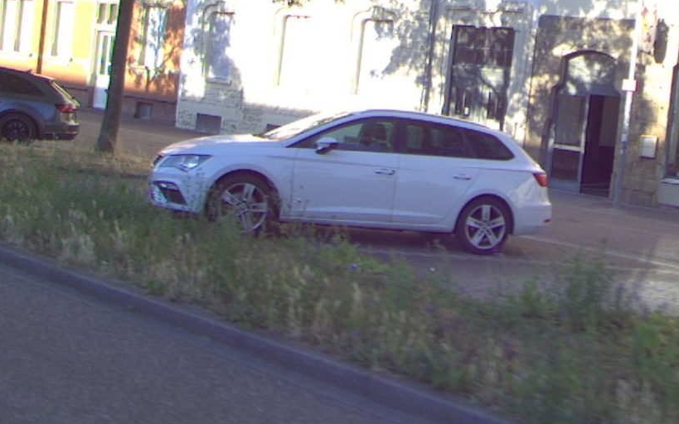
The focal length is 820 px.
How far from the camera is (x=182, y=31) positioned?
25.9 metres

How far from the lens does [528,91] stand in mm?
18247

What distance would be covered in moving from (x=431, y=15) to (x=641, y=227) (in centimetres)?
862

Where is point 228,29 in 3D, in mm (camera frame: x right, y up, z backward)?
(-3253, 5287, -24976)

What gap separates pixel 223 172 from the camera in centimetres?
824

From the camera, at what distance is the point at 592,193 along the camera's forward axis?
1832 cm

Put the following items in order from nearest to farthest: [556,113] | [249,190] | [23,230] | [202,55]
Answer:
[23,230]
[249,190]
[556,113]
[202,55]

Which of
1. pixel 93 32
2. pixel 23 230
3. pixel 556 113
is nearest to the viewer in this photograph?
pixel 23 230

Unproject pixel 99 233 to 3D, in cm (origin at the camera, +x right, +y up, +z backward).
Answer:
(-197, -16, -732)

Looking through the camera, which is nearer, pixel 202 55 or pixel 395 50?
pixel 395 50

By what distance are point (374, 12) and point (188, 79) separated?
289 inches

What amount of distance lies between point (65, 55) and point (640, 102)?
21216 millimetres

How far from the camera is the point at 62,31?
3036 cm

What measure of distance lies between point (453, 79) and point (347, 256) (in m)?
13.4

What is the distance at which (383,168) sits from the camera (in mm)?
8607

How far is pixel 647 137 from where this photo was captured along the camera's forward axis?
1619cm

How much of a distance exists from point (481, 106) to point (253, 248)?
12793 millimetres

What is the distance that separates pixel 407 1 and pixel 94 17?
43.1 ft

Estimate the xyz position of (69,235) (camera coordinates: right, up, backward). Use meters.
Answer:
(-2.19, -0.16, -7.25)

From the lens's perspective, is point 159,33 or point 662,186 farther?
point 159,33

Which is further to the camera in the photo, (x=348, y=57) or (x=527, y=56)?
(x=348, y=57)

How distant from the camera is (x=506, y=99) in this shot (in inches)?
740

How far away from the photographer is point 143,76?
89.2 ft
